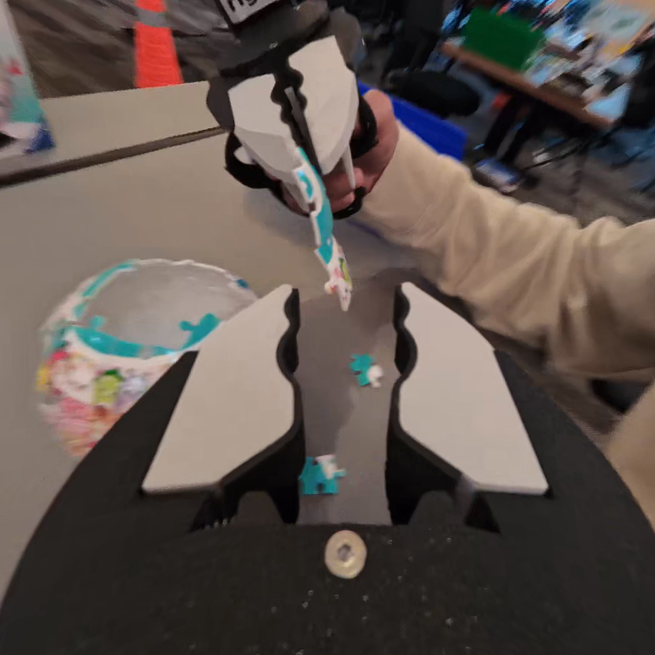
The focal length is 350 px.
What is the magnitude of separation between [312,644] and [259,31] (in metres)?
0.270

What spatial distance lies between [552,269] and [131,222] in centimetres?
45.3

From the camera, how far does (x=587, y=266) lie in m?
0.328

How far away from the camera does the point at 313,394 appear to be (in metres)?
0.307

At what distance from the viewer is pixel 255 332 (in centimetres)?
10.1

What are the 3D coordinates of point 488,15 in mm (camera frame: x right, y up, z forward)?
(627, 1212, 1247)

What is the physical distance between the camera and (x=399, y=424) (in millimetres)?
72

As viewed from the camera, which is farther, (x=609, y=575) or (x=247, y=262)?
(x=247, y=262)

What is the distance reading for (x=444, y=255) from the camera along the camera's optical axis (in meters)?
0.349

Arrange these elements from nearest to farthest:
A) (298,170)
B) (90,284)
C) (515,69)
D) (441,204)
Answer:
(298,170) < (90,284) < (441,204) < (515,69)

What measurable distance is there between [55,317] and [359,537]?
198mm

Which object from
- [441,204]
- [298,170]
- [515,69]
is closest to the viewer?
[298,170]

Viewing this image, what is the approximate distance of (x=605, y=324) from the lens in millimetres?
330

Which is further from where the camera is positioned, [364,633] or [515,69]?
[515,69]

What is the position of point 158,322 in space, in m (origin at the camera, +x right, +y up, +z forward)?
(-0.079, 0.003, 0.170)

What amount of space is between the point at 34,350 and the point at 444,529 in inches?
13.20

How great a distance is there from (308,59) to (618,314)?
349 mm

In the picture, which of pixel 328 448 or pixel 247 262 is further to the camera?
pixel 247 262

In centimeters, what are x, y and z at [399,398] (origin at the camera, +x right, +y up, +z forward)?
(1.7, -1.6, 7.8)

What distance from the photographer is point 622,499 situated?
0.188 ft

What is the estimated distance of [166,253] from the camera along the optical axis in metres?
0.374

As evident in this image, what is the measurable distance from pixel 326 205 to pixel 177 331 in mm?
93

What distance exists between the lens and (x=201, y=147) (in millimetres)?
518
